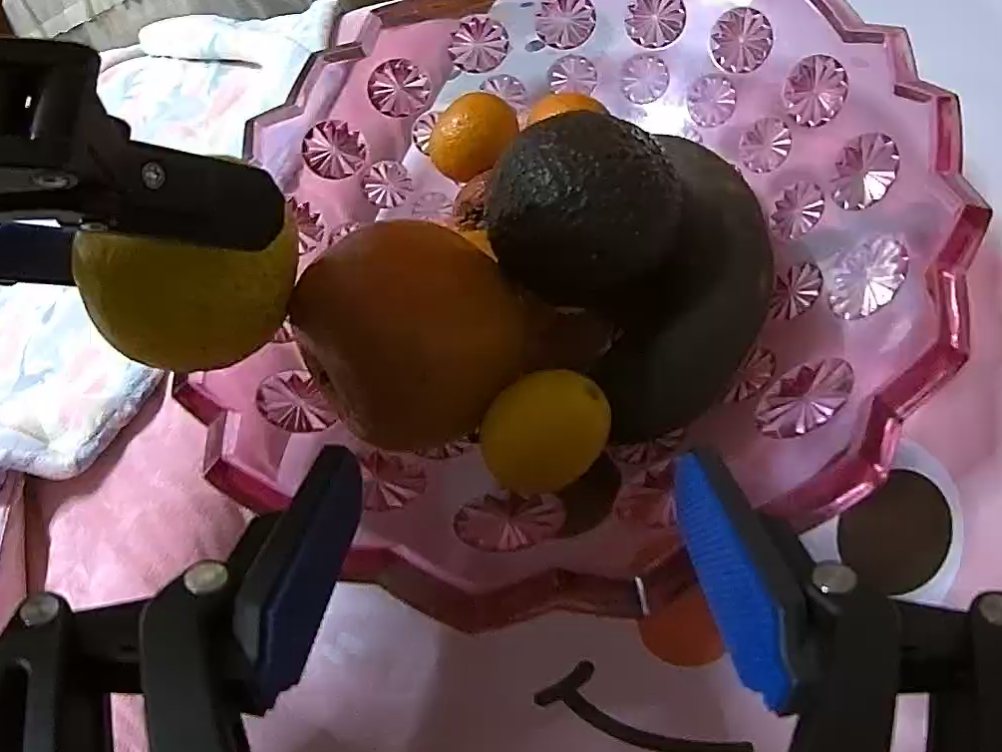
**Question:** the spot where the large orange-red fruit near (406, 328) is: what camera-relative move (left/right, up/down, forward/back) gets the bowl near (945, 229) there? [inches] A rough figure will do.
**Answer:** 6 inches left, 1 inch down and 1 inch forward.

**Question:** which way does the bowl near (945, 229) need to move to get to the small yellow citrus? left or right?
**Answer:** Left.

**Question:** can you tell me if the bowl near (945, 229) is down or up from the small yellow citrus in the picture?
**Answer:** Up.

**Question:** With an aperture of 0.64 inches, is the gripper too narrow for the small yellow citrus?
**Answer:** Yes.

